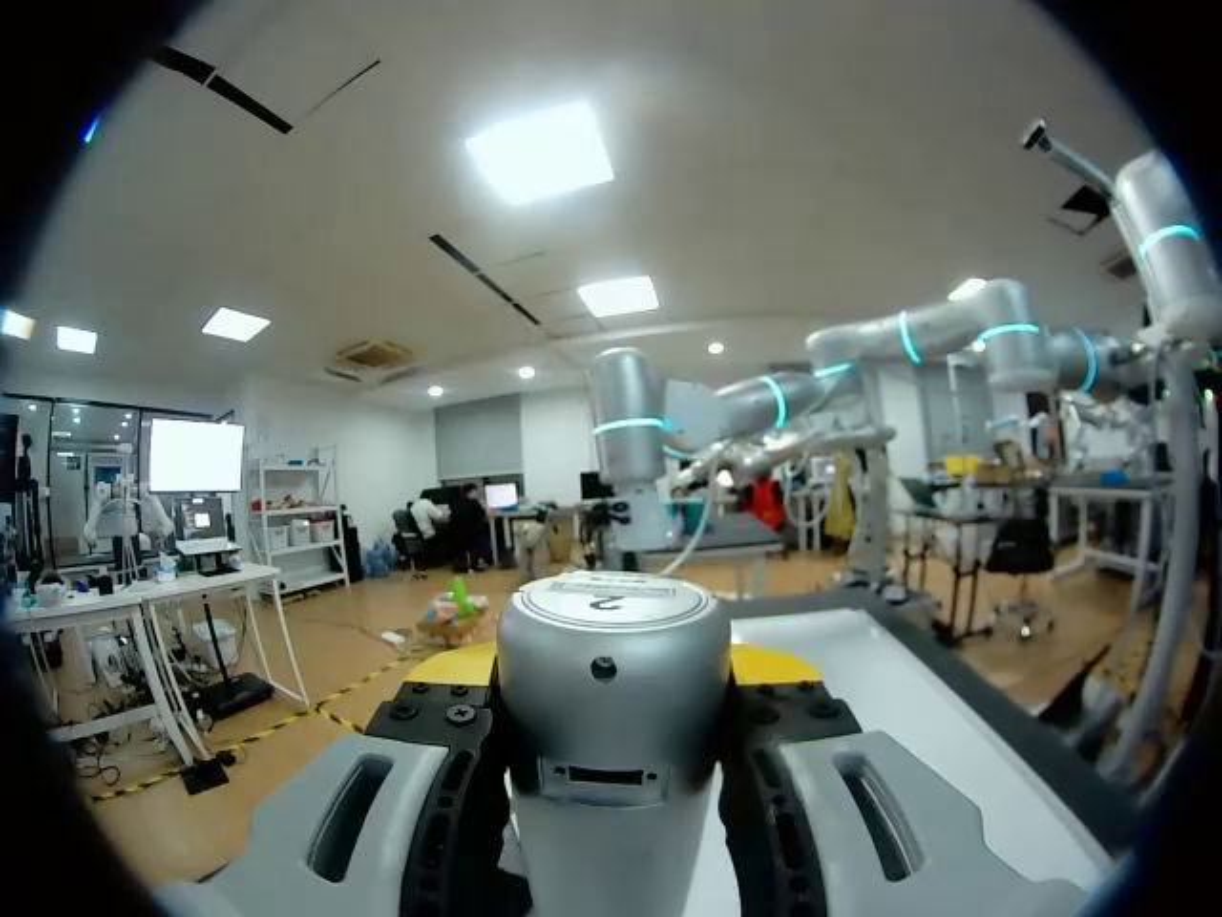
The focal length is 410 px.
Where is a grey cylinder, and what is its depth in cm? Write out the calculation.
Position in the image: (625, 390)
Opposite edges: (623, 347), (634, 483)
Size in pixels = √((634 - 623)² + (483 - 347)²) = 136 px
Real size ≈ 19.1 cm
Depth = focal length · real size / size in pixels = 410 · 19.1 / 136 = 57.6 cm
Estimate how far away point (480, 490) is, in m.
5.222
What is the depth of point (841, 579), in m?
2.171
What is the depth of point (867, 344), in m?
0.643
